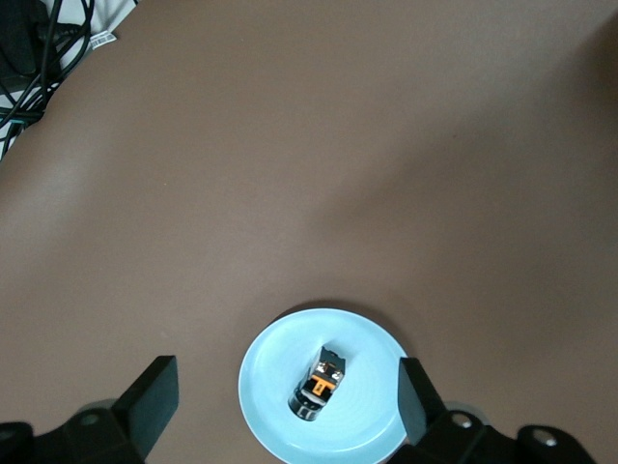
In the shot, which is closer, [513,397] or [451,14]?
[451,14]

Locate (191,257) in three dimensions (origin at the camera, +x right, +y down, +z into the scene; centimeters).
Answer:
(-12.8, 2.3, 39.7)

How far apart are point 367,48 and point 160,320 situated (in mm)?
352

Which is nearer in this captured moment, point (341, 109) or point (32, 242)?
point (341, 109)

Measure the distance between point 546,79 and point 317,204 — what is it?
0.238m

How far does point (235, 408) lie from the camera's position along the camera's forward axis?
0.418m

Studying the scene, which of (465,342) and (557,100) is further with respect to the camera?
(465,342)

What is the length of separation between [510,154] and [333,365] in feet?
0.864

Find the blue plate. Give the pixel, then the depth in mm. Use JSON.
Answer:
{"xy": [280, 405], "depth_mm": 406}

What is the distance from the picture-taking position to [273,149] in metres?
0.372

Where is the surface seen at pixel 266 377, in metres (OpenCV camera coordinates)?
(-0.049, 0.152, 0.403)

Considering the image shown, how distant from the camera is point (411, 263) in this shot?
1.227 feet

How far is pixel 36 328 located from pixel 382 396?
0.401 meters

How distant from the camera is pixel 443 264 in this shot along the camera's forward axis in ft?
1.216

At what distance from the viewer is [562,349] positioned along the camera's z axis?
370mm

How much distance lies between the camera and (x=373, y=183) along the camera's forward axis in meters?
0.366

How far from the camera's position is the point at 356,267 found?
0.380 m

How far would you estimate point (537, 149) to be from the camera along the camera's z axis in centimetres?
34.6
